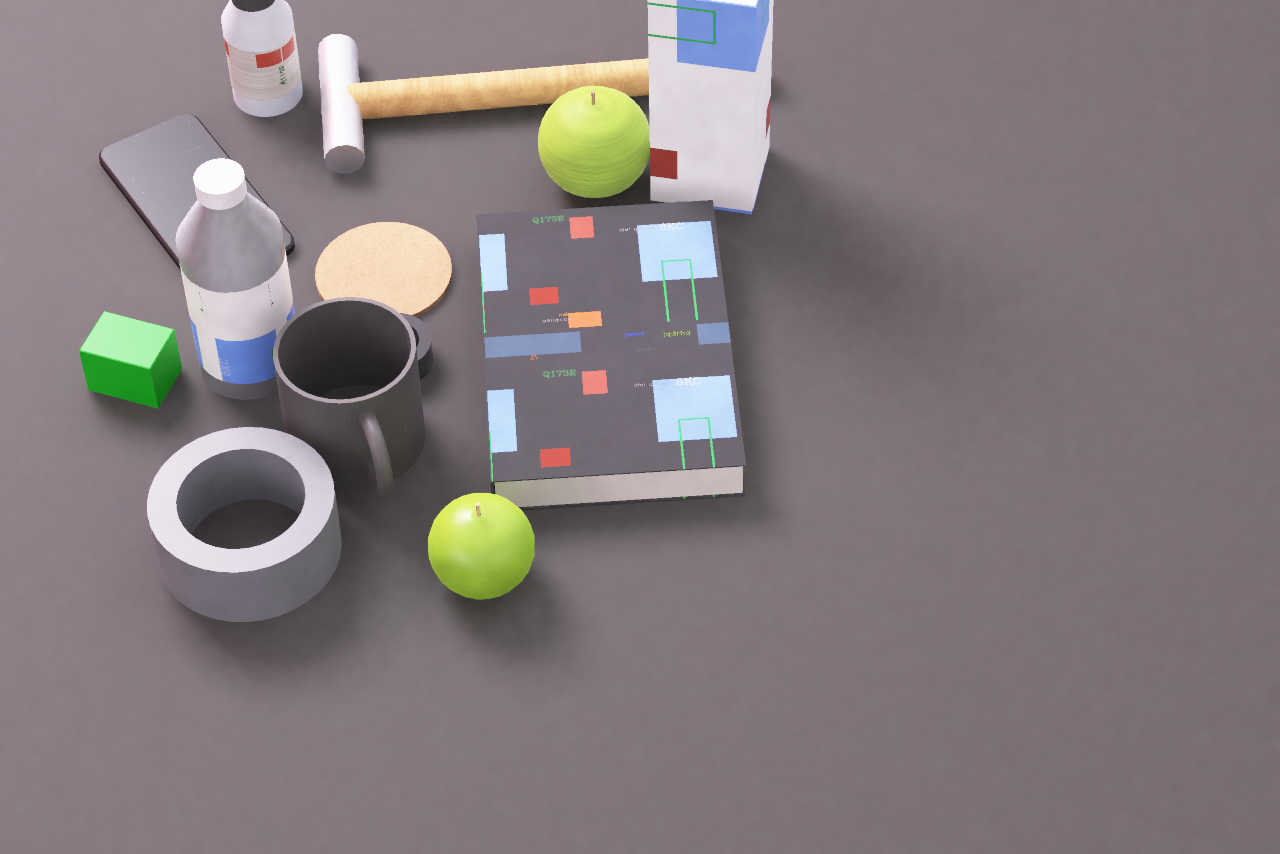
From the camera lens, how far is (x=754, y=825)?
163.7 centimetres

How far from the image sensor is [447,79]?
6.549ft

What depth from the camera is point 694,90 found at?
187.0 centimetres

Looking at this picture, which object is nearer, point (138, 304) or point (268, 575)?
point (268, 575)

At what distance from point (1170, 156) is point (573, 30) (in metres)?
0.424

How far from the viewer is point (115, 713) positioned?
1.692 meters

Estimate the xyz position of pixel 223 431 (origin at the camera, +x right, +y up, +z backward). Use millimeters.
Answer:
(-250, -3, -1766)

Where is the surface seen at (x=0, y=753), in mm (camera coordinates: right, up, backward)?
(-364, -186, -1675)

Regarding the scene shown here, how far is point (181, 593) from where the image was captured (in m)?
1.733

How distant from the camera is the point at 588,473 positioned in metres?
1.765

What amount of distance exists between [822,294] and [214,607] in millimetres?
448

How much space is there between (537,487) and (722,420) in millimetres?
120

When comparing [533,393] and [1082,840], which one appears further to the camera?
[533,393]

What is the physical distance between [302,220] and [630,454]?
1.041ft

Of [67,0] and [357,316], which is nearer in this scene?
[357,316]

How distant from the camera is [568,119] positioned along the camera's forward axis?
1912 millimetres

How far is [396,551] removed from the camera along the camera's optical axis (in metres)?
1.766
